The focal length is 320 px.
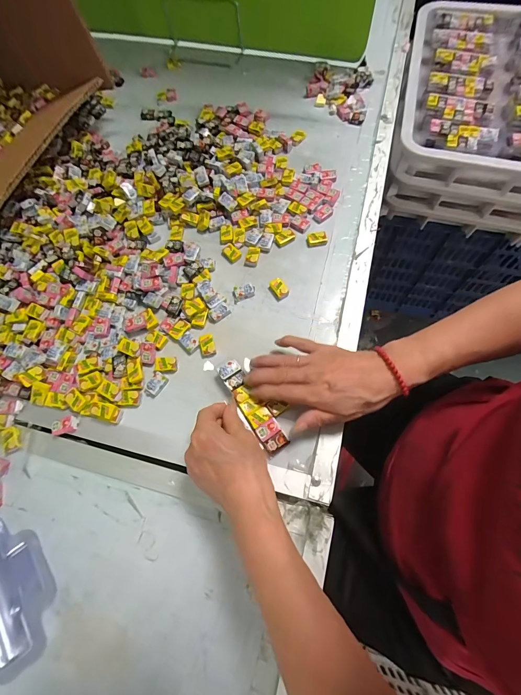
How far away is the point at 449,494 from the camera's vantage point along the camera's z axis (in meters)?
0.287

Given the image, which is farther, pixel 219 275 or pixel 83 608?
pixel 219 275

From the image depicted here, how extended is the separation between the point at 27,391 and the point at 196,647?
1.089 ft

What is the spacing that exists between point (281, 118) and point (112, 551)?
0.680m

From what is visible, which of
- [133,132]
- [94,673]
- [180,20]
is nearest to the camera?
[94,673]

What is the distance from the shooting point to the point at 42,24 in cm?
45.9

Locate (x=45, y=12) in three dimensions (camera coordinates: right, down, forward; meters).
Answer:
(-0.297, -0.464, 0.444)

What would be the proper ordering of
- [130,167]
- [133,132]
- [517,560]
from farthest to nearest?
[133,132], [130,167], [517,560]

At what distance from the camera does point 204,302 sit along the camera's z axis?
41.6 cm

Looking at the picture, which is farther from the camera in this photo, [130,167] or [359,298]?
[130,167]

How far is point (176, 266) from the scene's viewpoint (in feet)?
1.439

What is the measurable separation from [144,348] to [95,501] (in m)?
0.177

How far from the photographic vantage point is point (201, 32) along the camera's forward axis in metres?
0.688

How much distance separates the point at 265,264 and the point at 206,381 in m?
0.178

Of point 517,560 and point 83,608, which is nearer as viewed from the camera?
point 517,560

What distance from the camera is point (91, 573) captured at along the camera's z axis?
0.327 m

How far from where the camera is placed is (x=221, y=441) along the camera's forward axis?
0.941 feet

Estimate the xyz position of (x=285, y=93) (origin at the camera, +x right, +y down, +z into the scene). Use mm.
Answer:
(48, -476, 603)

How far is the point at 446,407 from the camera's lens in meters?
0.375

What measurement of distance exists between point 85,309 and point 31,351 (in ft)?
0.266

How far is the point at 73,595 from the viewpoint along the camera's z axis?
32.1cm

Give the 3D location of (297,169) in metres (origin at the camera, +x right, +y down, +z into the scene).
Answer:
(0.058, -0.278, 0.502)

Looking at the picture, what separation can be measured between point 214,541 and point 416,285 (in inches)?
38.96
